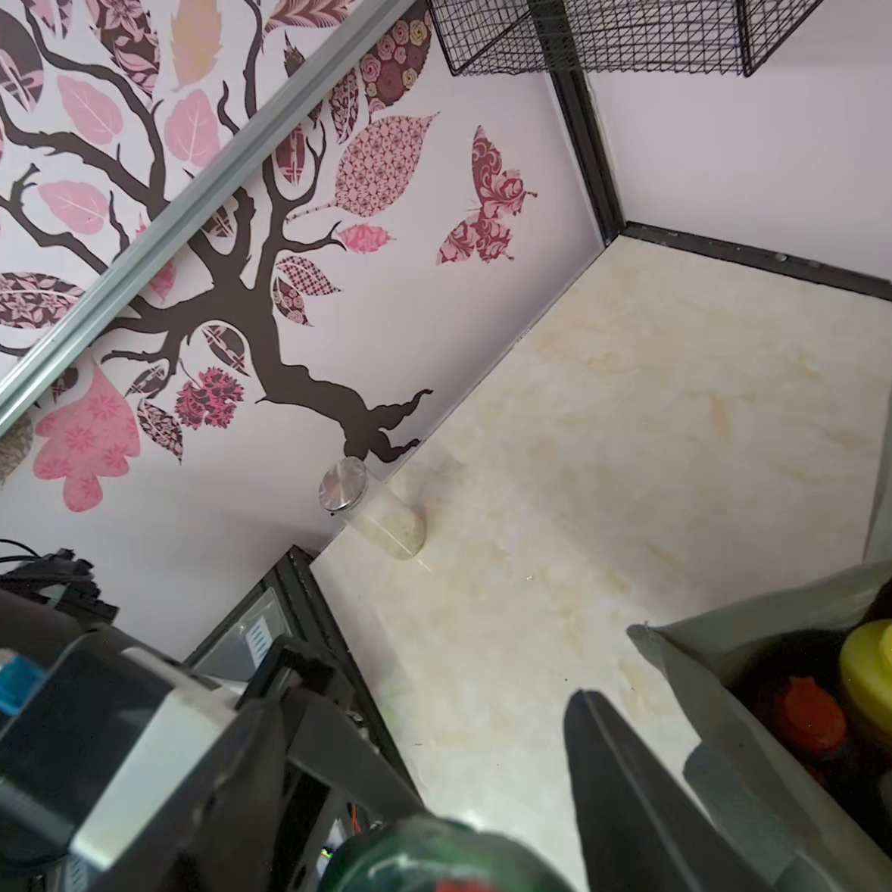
* **finger-to-red cap at 808,711 gap (cm):** 27.5
